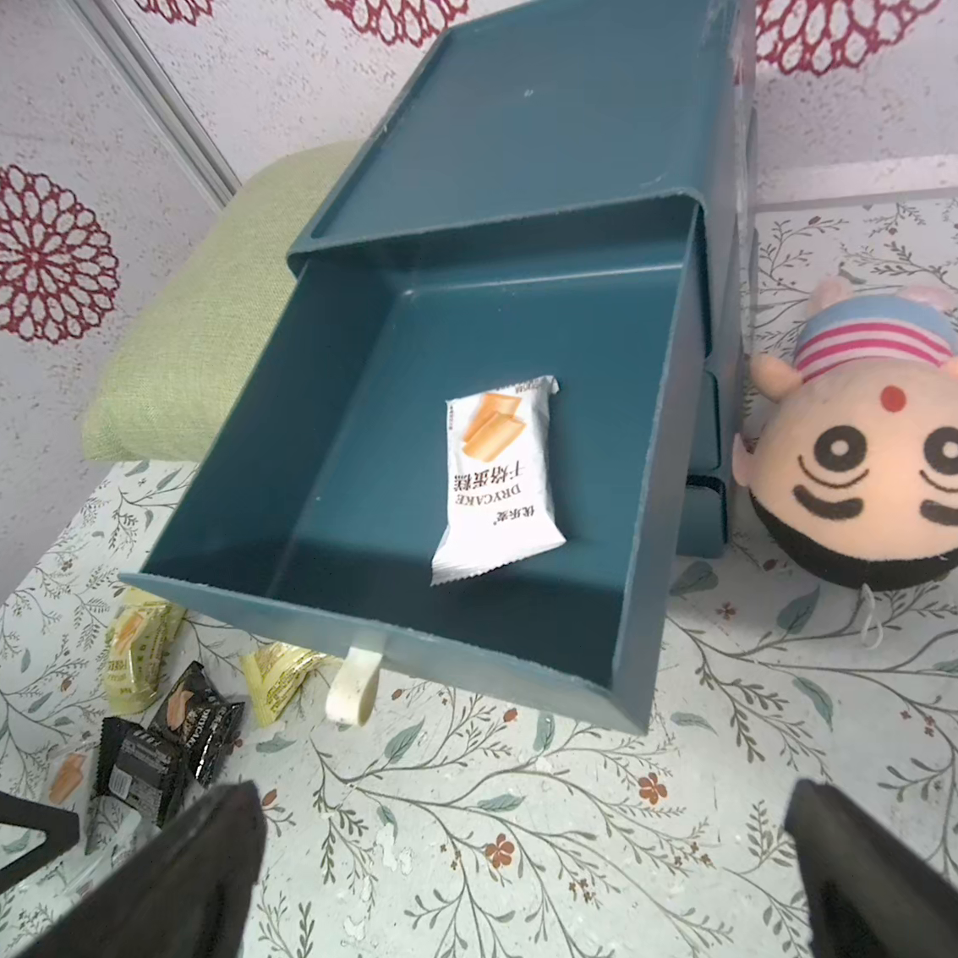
Determine if the end effector, advanced 0.1m along its pointing direction, would still be short of the black packet at (138, 755). Return a boolean. true
pointing line of jaws within 0.038m of the white packet at (499, 501)
Return a boolean. true
need to line the fingers up with the black packet at (138, 755), which way, left or right? left
Approach-axis distance from fingertips to the white packet at (499, 501), please. Measure in m. Roughly is fine. 0.13m
